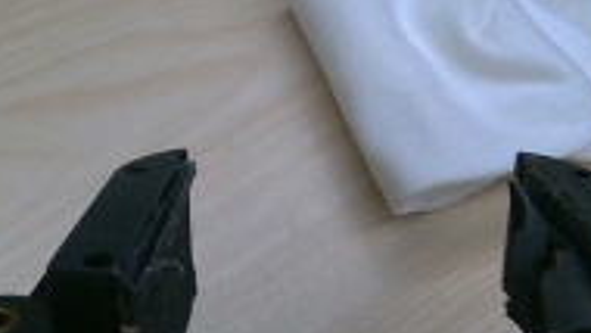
Prompt: Give me the difference in range between the spot at (35, 141) and the spot at (197, 325), the first being farther.
Options: 23 mm | 7 mm | 4 mm | 12 mm
Response: 23 mm

Prompt: Report the depth value at the spot at (278, 45).
Options: 330 mm | 193 mm
Response: 193 mm

Prompt: Between the spot at (135, 328) and the spot at (20, 144), which is further from where the shot was taken?
Options: the spot at (20, 144) | the spot at (135, 328)
Response: the spot at (20, 144)

Prompt: camera to the spot at (365, 325) distance pls
Options: 925 mm | 271 mm | 147 mm | 500 mm
Response: 147 mm

